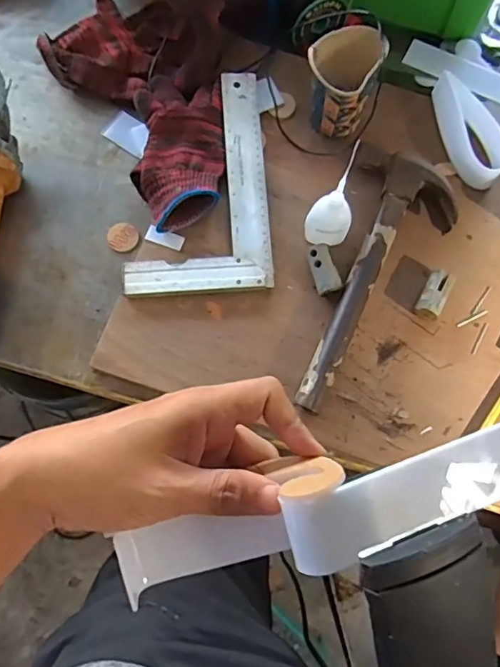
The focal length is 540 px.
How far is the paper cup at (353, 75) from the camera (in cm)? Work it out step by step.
Edges: (363, 25), (320, 134)
True size ≈ 12.3 cm
Apparent size = √((363 − 320)² + (134 − 25)²) = 117 px
Depth = focal length × true size / apparent size = 540 × 12.3 / 117 = 56.8 cm
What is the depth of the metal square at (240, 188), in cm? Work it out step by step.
Edges: (223, 73), (223, 290)
True size ≈ 23.3 cm
Apparent size = 290 − 73 = 217 px
Depth = focal length × true size / apparent size = 540 × 23.3 / 217 = 58.0 cm
